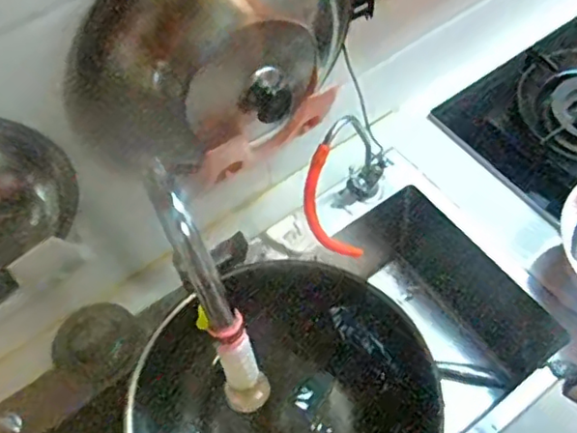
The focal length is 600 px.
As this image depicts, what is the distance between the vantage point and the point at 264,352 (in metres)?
0.71

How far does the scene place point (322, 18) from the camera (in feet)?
2.15

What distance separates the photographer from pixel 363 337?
720mm

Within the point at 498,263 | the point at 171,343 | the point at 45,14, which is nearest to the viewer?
the point at 45,14

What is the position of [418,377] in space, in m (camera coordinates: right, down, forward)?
(0.157, 0.190, 0.704)

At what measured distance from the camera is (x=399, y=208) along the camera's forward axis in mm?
904

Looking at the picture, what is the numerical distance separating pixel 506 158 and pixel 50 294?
0.69 metres

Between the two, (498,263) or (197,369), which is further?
(498,263)

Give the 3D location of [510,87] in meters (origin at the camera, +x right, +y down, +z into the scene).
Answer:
(0.347, -0.200, 0.907)

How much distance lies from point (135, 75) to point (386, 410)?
1.516 feet

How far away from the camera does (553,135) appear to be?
2.877 ft

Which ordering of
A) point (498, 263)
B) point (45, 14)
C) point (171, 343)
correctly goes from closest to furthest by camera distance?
point (45, 14), point (171, 343), point (498, 263)

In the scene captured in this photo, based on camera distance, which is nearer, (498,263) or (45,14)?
(45,14)

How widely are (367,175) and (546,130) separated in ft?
0.93

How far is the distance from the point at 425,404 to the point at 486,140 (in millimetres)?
441

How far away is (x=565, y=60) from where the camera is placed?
3.131ft

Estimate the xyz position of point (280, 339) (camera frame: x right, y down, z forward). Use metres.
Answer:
(-0.007, 0.147, 0.719)

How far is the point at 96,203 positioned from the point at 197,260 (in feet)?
1.20

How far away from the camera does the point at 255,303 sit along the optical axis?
0.72 meters

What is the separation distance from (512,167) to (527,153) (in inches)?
1.24

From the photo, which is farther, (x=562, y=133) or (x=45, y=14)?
(x=562, y=133)

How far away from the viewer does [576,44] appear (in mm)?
974

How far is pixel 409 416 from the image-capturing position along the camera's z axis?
697 millimetres
